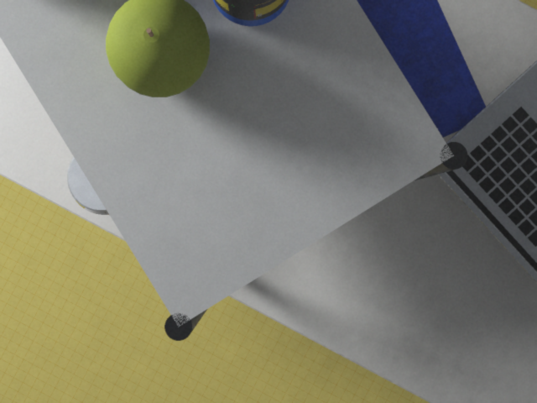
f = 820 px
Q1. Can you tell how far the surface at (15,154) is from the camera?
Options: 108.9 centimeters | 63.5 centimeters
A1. 108.9 centimeters

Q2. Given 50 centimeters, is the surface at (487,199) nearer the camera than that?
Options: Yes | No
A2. No

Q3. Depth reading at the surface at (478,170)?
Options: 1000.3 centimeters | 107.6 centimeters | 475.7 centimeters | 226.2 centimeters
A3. 107.6 centimeters

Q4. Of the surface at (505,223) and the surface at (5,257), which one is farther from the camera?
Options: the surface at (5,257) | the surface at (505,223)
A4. the surface at (5,257)

